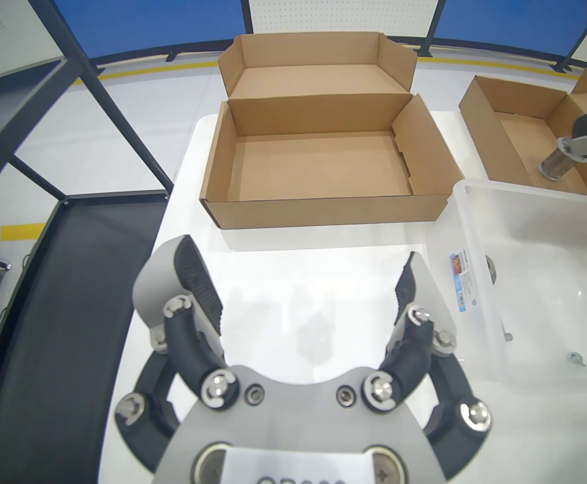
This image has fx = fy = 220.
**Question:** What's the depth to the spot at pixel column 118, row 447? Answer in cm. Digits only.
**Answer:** 20.3

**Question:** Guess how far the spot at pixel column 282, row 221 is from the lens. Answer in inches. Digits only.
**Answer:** 11.7

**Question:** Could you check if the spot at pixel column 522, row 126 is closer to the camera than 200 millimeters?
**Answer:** No.

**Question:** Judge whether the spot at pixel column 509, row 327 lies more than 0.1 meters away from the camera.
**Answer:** Yes.

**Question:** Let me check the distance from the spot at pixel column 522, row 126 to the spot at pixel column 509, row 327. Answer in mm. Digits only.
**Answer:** 430

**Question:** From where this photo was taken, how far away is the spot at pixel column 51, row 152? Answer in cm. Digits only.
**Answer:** 122.3

